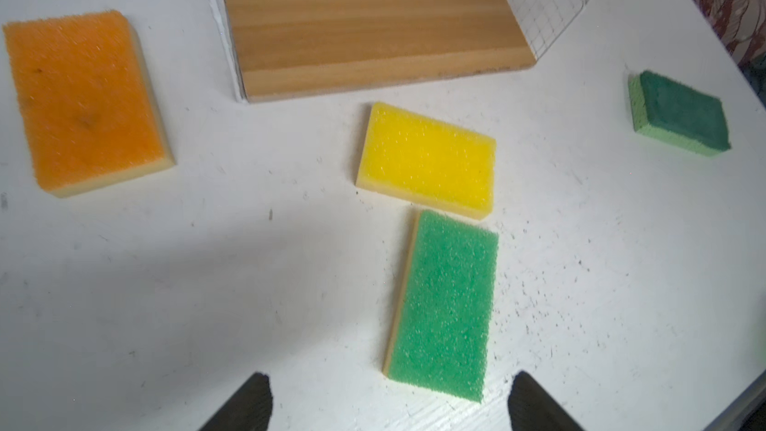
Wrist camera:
* **the yellow sponge at (x=427, y=162)_width:** 7.1 cm.
* **the green sponge at (x=437, y=350) grip opening:** 7.0 cm.
* **the yellow sponge at (x=427, y=162) major axis length:** 11.3 cm.
